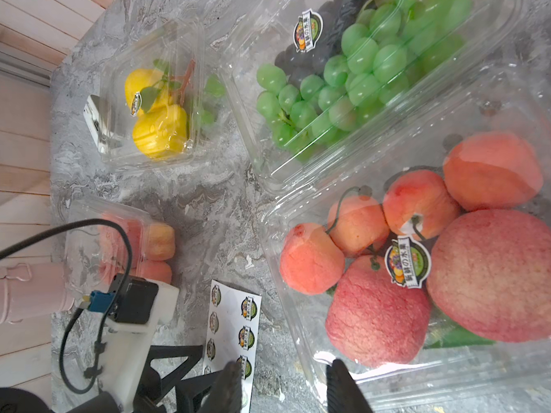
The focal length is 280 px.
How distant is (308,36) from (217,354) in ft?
1.023

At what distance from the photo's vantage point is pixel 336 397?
0.076 m

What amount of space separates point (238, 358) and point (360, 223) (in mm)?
212

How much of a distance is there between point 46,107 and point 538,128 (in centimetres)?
92.8

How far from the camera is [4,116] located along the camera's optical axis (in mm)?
653

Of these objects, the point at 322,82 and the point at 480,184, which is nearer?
the point at 480,184

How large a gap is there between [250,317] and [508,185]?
0.245 metres

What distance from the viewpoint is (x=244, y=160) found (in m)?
0.312

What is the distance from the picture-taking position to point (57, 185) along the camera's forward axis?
64.0 cm

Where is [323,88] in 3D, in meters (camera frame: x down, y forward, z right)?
(-0.079, 0.202, 0.035)

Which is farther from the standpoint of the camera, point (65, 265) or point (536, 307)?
point (65, 265)

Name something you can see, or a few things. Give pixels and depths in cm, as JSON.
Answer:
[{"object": "apple box", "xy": [464, 254], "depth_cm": 12.9}, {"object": "pencil cup", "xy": [30, 291], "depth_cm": 49.1}]

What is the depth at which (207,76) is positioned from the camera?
0.360m

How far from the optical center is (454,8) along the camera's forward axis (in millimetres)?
144

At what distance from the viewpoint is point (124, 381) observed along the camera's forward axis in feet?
0.694

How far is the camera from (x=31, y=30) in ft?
1.908

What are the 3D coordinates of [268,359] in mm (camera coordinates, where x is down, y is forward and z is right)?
(145, 274, -7)

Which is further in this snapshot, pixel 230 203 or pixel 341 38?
pixel 230 203
